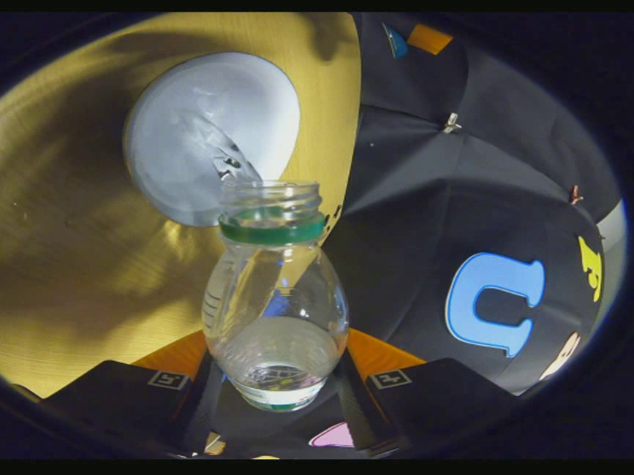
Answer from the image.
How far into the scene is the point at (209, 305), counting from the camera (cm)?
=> approx. 8.5 cm
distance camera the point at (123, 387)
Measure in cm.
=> approx. 4.6 cm
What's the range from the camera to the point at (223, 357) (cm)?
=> approx. 8.2 cm
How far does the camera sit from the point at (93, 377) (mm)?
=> approx. 43 mm
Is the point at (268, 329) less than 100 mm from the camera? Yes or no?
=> yes
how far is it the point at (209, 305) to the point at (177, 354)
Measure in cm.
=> approx. 3.8 cm
